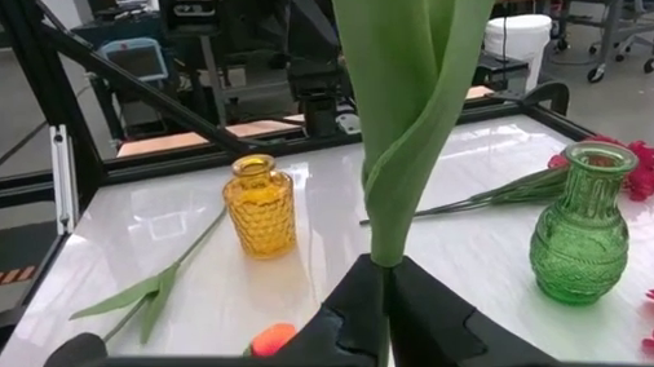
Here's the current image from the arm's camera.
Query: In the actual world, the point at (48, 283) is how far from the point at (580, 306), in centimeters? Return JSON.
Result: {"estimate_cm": 52.1}
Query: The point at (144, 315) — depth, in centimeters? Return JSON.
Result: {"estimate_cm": 38.6}
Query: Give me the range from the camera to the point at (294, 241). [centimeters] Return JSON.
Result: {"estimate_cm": 46.1}
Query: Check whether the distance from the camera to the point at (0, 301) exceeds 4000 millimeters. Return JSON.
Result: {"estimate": false}
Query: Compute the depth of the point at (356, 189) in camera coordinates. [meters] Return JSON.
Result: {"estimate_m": 0.561}
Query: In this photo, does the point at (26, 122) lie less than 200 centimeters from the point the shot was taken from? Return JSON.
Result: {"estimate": false}
